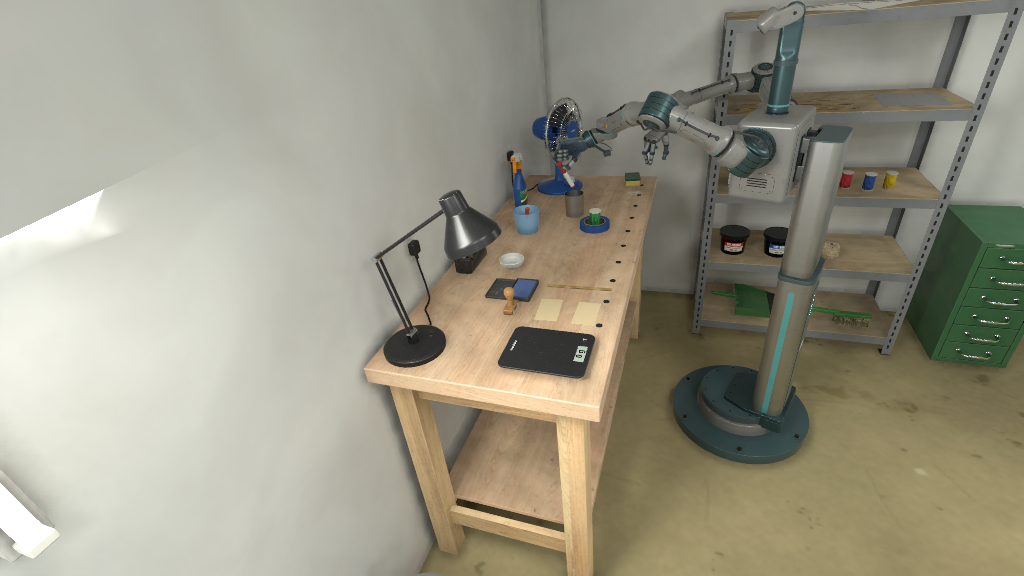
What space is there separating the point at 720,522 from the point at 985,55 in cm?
215.1

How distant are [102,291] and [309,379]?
471mm

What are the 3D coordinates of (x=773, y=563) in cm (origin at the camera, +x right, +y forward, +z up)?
(85.7, 159.9, -90.3)

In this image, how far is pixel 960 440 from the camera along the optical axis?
6.300ft

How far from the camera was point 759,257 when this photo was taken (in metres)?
2.387

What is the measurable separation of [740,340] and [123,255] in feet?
8.453

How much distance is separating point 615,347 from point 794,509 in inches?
43.11

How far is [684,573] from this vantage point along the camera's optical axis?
1601 millimetres

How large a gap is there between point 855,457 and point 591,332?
1.383 m

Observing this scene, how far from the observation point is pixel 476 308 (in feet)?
4.807

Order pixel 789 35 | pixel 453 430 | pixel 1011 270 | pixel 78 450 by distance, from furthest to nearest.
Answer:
pixel 1011 270 → pixel 453 430 → pixel 789 35 → pixel 78 450

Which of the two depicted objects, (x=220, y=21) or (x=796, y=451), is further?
(x=796, y=451)

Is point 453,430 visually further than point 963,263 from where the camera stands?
No

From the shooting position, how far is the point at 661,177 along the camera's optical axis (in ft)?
8.720

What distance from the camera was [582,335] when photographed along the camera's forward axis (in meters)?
1.273

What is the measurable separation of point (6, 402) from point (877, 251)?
294.1 cm

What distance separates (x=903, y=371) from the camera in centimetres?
226.0

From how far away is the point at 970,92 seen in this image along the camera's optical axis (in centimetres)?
206.0

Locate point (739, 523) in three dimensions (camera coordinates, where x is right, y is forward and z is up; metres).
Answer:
(0.804, 1.725, -0.832)

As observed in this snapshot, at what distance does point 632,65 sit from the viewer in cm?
241.6

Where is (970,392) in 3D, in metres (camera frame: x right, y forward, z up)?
(1.988, 2.117, -0.453)

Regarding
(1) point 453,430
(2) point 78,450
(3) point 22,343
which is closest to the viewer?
(3) point 22,343
